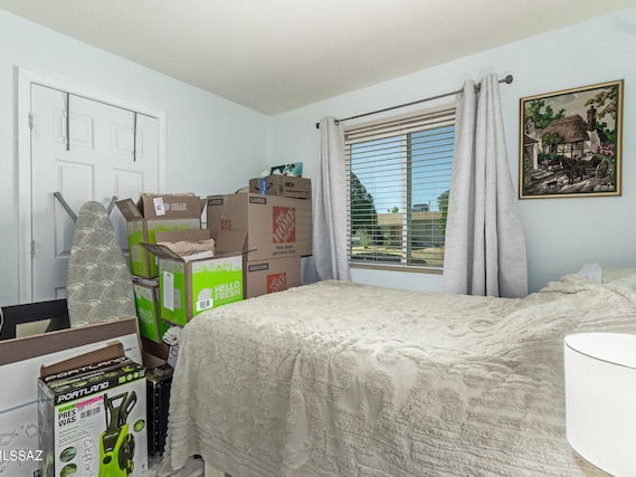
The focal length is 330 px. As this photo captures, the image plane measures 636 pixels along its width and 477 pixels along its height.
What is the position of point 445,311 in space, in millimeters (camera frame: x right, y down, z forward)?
(673, 386, 1787)

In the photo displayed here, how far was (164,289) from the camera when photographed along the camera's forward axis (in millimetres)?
1928

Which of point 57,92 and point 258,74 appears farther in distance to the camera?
point 258,74

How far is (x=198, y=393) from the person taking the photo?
155 cm

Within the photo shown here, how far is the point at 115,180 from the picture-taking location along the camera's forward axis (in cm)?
236

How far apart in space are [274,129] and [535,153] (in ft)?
7.97

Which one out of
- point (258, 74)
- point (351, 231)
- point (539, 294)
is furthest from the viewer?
point (351, 231)

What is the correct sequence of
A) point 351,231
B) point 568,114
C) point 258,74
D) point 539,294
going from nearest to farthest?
1. point 539,294
2. point 568,114
3. point 258,74
4. point 351,231

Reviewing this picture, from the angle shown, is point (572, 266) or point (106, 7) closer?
point (106, 7)

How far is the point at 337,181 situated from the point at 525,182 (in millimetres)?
1416

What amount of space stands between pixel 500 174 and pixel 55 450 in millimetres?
2740

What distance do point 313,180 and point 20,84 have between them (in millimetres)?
2222

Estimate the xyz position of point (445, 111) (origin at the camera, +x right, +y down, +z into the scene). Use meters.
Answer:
(0.97, -0.97, 2.57)

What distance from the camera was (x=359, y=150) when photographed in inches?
122

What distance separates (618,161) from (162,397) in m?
2.88

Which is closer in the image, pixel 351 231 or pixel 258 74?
pixel 258 74

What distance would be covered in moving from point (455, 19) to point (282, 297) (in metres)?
1.98

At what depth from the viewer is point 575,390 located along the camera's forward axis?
0.62 metres

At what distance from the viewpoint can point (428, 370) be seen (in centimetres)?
104

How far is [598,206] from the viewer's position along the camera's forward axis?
208cm

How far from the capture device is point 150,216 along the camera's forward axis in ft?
6.79

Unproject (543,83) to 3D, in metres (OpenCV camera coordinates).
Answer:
(1.46, -1.01, 2.21)

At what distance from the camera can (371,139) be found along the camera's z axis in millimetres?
2977
